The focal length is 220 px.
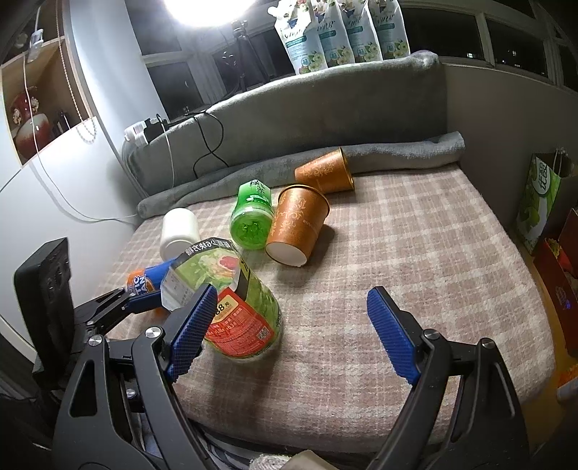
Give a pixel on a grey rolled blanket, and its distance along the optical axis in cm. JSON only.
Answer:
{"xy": [397, 154], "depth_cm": 33.8}

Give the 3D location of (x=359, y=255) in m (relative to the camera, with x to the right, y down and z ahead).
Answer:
(0.082, 0.033, 0.256)

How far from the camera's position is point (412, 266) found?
0.216 metres

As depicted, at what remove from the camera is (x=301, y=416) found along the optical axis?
13.6cm

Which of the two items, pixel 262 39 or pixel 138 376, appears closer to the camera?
pixel 138 376

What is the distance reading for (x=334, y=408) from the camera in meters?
0.135

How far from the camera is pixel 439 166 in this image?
1.073 feet

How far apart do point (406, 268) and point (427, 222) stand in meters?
0.083

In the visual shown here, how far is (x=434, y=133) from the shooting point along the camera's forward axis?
346 millimetres

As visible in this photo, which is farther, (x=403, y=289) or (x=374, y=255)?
(x=374, y=255)

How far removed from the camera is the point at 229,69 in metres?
0.992

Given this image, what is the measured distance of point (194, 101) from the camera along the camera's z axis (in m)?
1.000

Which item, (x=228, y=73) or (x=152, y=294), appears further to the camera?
(x=228, y=73)

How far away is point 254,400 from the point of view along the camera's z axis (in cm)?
15.7

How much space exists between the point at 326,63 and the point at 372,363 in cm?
54.1

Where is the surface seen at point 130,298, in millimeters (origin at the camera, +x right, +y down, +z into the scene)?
(-167, 73, 181)

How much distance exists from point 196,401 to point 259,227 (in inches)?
9.22

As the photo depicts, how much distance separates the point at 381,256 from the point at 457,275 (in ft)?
0.308
